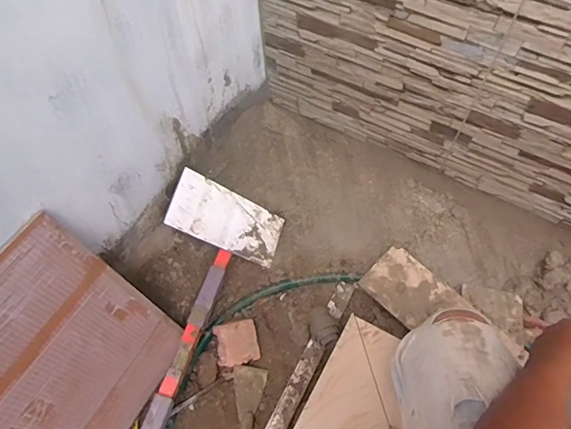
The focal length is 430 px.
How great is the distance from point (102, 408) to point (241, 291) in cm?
30.2

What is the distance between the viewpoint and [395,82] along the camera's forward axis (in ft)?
2.366

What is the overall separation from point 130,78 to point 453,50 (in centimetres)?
46.0

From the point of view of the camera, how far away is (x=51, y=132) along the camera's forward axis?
49.9cm

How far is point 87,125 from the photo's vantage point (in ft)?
1.774

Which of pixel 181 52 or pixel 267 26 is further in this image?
pixel 267 26

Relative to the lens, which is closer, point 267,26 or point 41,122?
point 41,122

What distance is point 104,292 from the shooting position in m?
0.634

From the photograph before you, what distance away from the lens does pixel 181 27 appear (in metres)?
0.610

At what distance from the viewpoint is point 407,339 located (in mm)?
602

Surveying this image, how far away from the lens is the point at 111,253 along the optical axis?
0.710 m

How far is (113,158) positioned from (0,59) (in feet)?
0.676

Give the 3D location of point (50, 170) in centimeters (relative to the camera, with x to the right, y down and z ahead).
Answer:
(-28.0, -5.2, 52.3)

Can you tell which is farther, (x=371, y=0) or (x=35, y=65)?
(x=371, y=0)

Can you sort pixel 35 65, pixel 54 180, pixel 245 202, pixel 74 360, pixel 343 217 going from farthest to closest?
1. pixel 343 217
2. pixel 245 202
3. pixel 74 360
4. pixel 54 180
5. pixel 35 65

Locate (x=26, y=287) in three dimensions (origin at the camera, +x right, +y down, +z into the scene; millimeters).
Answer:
(-320, 90, 543)

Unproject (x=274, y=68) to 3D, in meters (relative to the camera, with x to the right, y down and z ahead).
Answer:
(-0.020, -0.291, 0.852)

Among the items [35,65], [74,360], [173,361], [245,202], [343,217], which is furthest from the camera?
[343,217]

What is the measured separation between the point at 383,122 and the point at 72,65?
537mm

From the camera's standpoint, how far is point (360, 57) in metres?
0.721

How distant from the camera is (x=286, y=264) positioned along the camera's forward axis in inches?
34.74

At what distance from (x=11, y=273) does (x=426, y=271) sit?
27.17 inches

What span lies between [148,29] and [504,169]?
0.615 m
